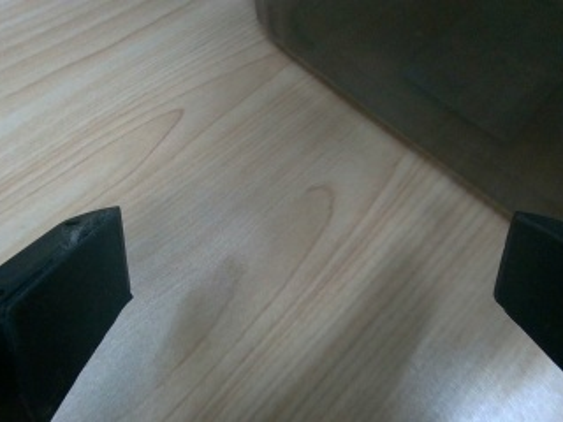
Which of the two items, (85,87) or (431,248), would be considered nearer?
(431,248)

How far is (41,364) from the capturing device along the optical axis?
61mm

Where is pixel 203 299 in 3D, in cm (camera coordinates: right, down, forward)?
(-2.5, 2.8, 12.0)

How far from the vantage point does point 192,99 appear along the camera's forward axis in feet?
0.504

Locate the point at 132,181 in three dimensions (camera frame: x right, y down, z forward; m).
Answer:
(-0.054, -0.010, 0.137)

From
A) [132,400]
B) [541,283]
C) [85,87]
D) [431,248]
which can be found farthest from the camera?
[85,87]

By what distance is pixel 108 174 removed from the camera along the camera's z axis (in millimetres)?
137

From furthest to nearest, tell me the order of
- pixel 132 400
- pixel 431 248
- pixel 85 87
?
pixel 85 87
pixel 431 248
pixel 132 400

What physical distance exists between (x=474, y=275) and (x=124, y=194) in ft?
0.402

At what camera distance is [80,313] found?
0.235 feet

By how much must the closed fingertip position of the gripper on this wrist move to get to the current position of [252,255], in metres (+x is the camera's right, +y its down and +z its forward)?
(-0.018, 0.007, 0.013)

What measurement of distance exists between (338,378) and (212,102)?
0.111 meters

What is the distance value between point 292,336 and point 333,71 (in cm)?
10.9

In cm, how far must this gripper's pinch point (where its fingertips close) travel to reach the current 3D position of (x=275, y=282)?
2.1

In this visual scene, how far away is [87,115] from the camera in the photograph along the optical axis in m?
0.149

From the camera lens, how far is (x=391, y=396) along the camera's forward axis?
110 millimetres

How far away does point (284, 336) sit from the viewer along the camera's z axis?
116 mm

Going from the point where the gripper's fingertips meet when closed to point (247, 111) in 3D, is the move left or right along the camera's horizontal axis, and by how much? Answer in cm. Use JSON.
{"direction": "left", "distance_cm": 2.2}

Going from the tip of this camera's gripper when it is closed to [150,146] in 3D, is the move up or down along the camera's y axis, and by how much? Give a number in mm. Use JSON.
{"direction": "up", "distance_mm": 32}

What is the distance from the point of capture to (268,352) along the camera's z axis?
0.114m

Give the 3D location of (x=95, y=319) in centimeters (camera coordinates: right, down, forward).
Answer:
(-3.8, 2.2, 7.7)

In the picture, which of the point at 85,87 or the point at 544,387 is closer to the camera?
the point at 544,387

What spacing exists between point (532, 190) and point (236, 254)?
0.361 ft

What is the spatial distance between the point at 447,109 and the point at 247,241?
9.8 centimetres

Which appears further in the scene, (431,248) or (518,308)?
(431,248)

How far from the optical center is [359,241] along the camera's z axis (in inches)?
5.12

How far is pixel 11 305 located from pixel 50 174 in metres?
0.096
